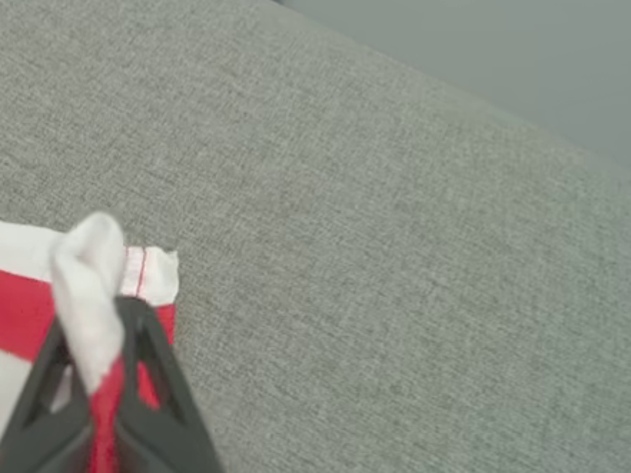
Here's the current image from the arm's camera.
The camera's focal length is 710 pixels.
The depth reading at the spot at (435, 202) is 262 mm.
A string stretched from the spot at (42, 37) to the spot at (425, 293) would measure 153 mm.
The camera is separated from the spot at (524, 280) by 256 mm.
